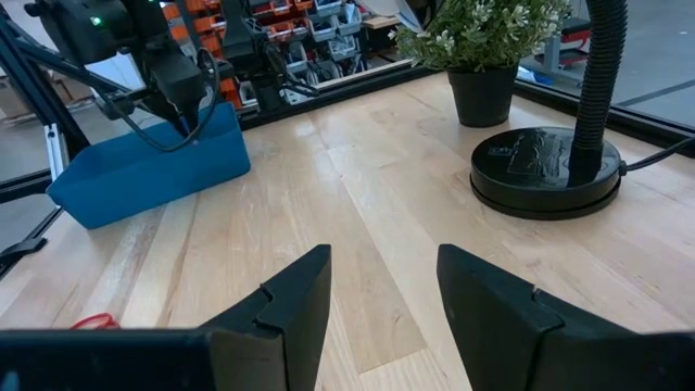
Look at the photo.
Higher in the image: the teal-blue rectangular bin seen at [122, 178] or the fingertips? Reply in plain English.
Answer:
In the image, the teal-blue rectangular bin seen at [122, 178] appears higher than the fingertips.
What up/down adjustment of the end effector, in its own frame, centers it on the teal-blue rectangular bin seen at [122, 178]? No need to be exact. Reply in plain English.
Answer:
The TCP, moving up or down in the gripper's own frame to center on the teal-blue rectangular bin seen at [122, 178], needs to go 3 inches down.
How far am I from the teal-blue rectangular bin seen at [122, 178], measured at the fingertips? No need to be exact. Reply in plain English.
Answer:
Straight-line range from the fingertips to the teal-blue rectangular bin seen at [122, 178]: 18 inches.
